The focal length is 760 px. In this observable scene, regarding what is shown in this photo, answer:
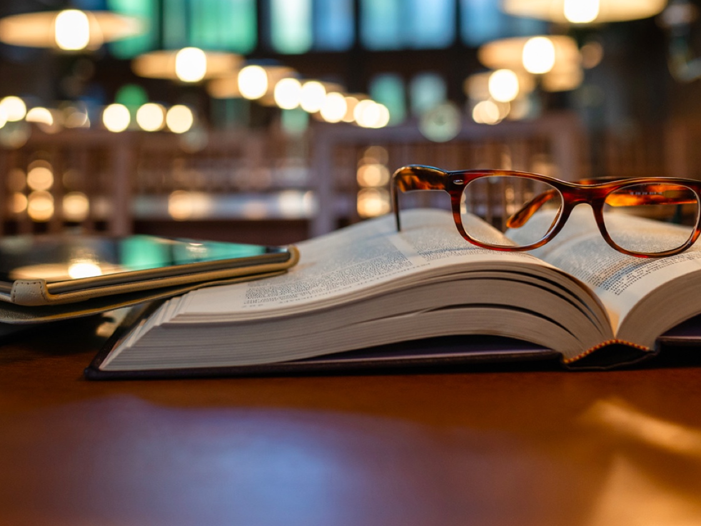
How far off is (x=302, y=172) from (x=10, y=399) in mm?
3388

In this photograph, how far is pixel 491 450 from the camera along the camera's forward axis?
0.29m

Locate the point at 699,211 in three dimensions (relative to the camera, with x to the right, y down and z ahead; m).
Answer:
(0.20, -0.03, 0.46)

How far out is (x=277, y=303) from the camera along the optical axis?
388mm

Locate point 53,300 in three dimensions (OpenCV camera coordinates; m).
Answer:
(-0.15, 0.02, 0.37)

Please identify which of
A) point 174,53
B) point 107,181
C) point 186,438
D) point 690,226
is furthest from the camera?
point 174,53

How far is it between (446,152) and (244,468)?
122 cm

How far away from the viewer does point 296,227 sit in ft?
5.32

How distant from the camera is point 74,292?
379 millimetres

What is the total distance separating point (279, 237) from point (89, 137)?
1.52 ft

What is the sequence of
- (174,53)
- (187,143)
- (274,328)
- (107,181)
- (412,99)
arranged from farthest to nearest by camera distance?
1. (412,99)
2. (174,53)
3. (187,143)
4. (107,181)
5. (274,328)

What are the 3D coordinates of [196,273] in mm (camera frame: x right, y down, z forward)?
(-90, 6, 440)

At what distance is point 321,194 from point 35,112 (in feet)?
21.3

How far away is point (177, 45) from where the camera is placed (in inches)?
408

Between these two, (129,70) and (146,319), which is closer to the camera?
(146,319)

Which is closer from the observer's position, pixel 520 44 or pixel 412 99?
pixel 520 44

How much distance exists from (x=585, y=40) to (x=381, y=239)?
251cm

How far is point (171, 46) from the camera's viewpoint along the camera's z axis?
10.4 meters

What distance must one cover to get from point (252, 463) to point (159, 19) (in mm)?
11058

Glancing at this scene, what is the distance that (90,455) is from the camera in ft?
0.88

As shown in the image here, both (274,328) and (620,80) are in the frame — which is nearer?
(274,328)

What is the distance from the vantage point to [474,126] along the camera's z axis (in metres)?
1.32

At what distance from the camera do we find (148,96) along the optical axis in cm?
1041
